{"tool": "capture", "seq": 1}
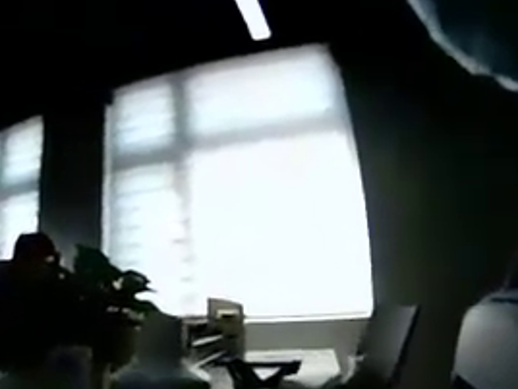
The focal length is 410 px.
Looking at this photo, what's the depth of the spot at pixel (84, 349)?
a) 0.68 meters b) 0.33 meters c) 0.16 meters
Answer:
a) 0.68 meters
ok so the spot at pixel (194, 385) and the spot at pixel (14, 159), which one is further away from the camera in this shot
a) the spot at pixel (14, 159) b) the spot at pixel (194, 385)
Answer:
a) the spot at pixel (14, 159)
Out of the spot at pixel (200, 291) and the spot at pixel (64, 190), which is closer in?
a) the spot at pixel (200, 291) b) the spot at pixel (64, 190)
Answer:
a) the spot at pixel (200, 291)
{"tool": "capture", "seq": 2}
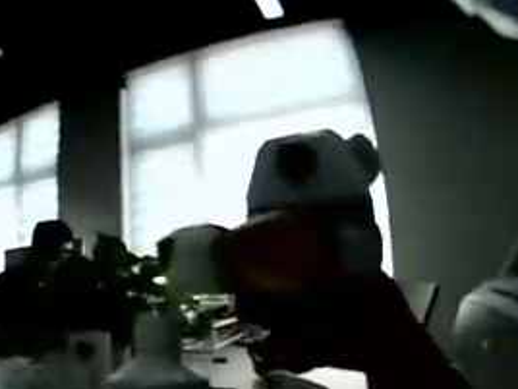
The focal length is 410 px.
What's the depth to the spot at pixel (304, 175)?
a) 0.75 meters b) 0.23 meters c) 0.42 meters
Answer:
b) 0.23 meters
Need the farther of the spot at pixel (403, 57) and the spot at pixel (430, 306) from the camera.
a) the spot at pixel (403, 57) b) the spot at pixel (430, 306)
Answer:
a) the spot at pixel (403, 57)
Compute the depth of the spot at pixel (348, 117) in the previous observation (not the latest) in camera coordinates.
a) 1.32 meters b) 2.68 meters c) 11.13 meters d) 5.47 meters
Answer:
b) 2.68 meters
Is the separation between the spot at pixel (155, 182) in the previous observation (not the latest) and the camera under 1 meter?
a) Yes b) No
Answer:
b) No
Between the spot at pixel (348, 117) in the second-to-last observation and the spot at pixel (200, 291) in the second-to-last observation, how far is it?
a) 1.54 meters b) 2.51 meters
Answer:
a) 1.54 meters
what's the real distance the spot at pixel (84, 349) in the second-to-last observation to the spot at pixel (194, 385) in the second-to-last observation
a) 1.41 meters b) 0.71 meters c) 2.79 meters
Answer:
b) 0.71 meters
